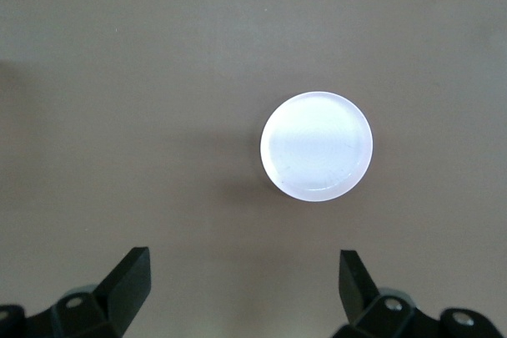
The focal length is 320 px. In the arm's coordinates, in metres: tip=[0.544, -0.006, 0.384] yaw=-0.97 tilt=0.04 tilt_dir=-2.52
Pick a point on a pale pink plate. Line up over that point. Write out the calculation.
Pale pink plate: pixel (317, 146)
Going straight down, the gripper lands at: (259, 142)
Error right in the image ~ 0.096 m
Error up in the image ~ -0.010 m
Image right, in the arm's axes = (cos(yaw), sin(yaw)) = (cos(-0.97), sin(-0.97)) = (0.565, -0.825)
Image up, in the arm's axes = (-sin(yaw), cos(yaw)) = (0.825, 0.565)
Move = error right * image right + error up * image up = 0.096 * (0.565, -0.825) + (-0.010) * (0.825, 0.565) = (0.046, -0.085) m
Goal = tip + move = (0.544, -0.006) + (0.046, -0.085) = (0.590, -0.091) m
Length of the move = sqrt(0.046**2 + (-0.085)**2) = 0.097 m
Lined up to begin with (within 0.02 m)? 0.097 >= 0.02, so no
